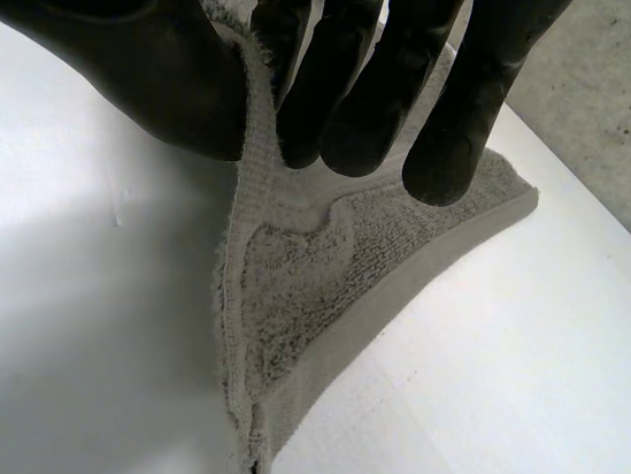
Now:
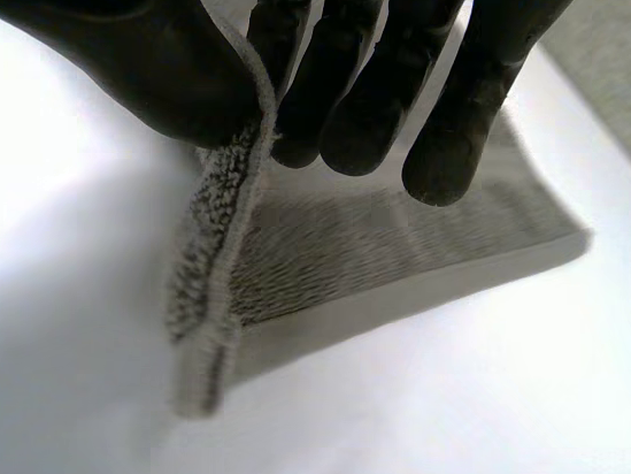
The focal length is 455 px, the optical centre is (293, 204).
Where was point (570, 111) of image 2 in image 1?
[552, 170]
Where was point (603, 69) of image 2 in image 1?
[576, 131]
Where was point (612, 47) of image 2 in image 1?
[581, 112]
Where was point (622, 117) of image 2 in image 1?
[598, 175]
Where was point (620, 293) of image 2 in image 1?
out of view
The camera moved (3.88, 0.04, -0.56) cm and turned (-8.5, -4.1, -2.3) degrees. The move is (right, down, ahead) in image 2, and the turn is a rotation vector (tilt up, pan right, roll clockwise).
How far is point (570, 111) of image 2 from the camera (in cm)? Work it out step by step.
In image 1: (552, 170)
Lens distortion: small
Corrected for the turn = (552, 170) rotated by (8.5, 4.1, 2.3) degrees = (606, 110)
Disparity in x = 606 - 570 = 36 px
Pixels from centre = 606 - 293 = 313 px
Depth = (focal length * move right - pixels from centre * move ahead) / disparity = (455 * 3.88 - 313 * (-0.56)) / 36 = (1765.4 - (-175.28)) / 36 = 1940.68 / 36 = 53.9 cm
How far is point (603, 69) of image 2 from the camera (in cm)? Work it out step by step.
In image 1: (576, 131)
Lens distortion: small
Corrected for the turn = (576, 131) rotated by (8.5, 4.1, 2.3) degrees = (639, 67)
Disparity in x = 639 - 603 = 36 px
Pixels from centre = 639 - 293 = 346 px
Depth = (focal length * move right - pixels from centre * move ahead) / disparity = (455 * 3.88 - 346 * (-0.56)) / 36 = (1765.4 - (-193.76)) / 36 = 1959.16 / 36 = 54.4 cm
